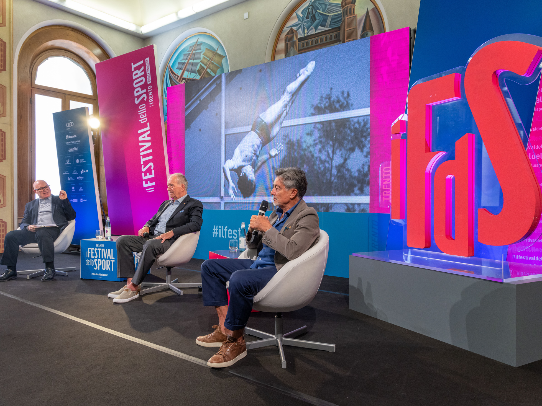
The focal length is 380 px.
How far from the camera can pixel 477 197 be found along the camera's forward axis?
277 centimetres

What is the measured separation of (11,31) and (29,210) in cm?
420

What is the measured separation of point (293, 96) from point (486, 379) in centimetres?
451

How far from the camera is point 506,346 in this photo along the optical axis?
89.9 inches

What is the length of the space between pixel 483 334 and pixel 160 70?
8.46m

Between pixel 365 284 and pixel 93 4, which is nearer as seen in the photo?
pixel 365 284

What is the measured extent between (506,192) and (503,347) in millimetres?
927

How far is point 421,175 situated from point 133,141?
3.68 metres

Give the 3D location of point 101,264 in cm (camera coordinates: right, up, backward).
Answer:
(-200, -73, -451)

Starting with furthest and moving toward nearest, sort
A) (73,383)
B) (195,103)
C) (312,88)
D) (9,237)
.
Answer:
1. (195,103)
2. (312,88)
3. (9,237)
4. (73,383)

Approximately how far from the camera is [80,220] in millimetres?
6208

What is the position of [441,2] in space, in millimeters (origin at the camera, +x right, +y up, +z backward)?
(1658, 1954, -3763)

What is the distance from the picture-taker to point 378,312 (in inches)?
124

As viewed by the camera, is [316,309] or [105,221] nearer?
[316,309]

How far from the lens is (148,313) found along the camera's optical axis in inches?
128

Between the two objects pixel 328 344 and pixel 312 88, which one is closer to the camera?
pixel 328 344

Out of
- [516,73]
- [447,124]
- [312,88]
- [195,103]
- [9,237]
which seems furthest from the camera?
[195,103]

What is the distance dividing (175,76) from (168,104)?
54.9 inches

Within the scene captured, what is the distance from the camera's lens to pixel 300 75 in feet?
18.5

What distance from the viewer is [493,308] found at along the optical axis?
235 centimetres

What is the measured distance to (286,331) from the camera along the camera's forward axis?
2822 millimetres

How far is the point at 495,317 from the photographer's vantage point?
2343 mm

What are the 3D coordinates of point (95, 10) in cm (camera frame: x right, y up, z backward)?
(-370, 406, -807)
